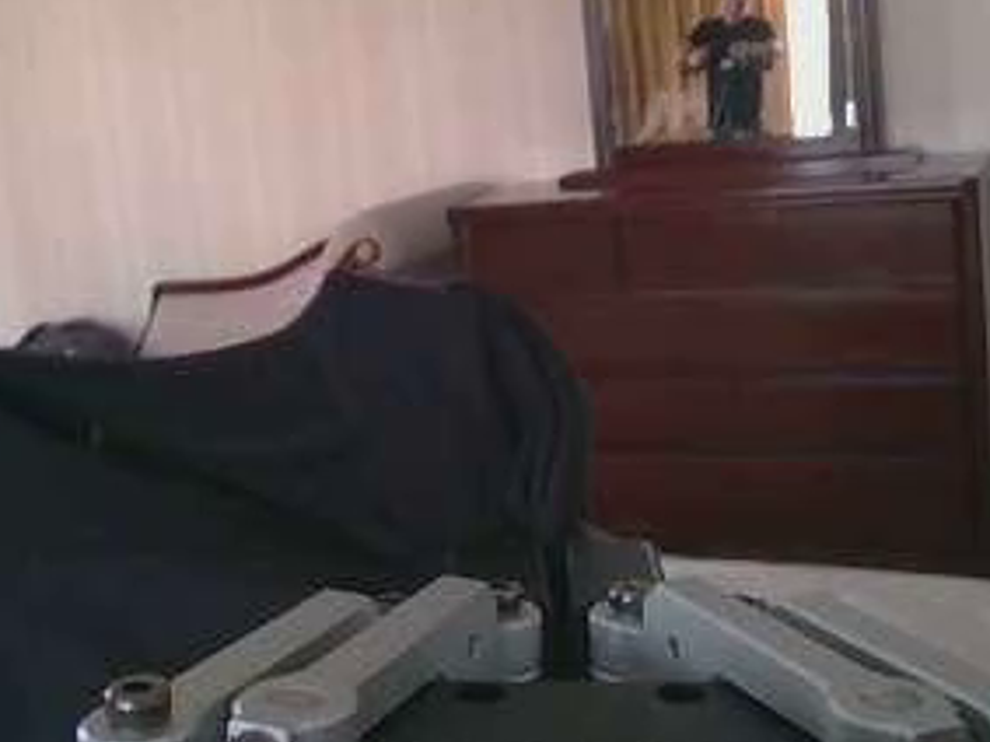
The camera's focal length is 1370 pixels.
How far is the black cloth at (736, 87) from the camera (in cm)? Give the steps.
Physical size ≈ 27.1 cm
Edge pixels: (731, 24), (740, 135)
Size in the image = √((740 - 731)² + (135 - 24)²) = 111 px
Distance from the camera = focal length · physical size / size in the image = 1370 · 27.1 / 111 = 334.5 cm
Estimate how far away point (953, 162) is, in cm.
303.3
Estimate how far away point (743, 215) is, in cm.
293.3
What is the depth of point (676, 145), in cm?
341.5
